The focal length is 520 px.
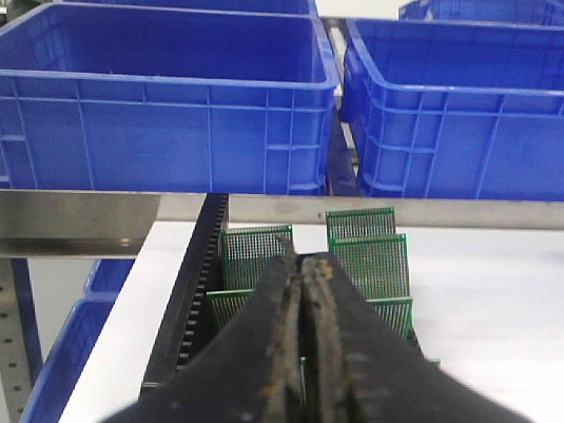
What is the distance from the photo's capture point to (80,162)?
1.993ft

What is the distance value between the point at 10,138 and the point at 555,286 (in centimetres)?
60.7

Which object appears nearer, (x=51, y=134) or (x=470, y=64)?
(x=51, y=134)

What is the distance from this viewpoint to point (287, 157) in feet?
1.993

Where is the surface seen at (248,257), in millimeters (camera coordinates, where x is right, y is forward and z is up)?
(-28, 433, -38)

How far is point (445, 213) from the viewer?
644 mm

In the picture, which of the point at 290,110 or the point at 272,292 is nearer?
the point at 272,292

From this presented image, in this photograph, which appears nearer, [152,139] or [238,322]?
[238,322]

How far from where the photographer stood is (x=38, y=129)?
58.3 centimetres

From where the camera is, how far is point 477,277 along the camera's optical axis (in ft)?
1.786

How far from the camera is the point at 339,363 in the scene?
0.081m

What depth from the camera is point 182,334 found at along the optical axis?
0.310 metres

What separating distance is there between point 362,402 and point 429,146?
57.2cm

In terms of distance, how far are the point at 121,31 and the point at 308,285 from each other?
808 mm

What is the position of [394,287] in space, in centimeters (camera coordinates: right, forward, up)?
(8.8, 40.8, -5.9)

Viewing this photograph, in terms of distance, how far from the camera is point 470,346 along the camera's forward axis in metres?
0.450

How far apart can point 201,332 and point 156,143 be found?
32.0 centimetres

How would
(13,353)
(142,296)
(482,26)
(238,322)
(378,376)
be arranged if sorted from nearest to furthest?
1. (378,376)
2. (238,322)
3. (142,296)
4. (482,26)
5. (13,353)

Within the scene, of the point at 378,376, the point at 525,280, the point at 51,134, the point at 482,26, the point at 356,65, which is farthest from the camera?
the point at 482,26

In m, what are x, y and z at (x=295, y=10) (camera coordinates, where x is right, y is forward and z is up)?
(0.030, 1.097, 0.437)

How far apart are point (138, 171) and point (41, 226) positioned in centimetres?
13.9

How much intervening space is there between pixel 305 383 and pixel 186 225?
0.533 metres

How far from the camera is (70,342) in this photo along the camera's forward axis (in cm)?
97.5
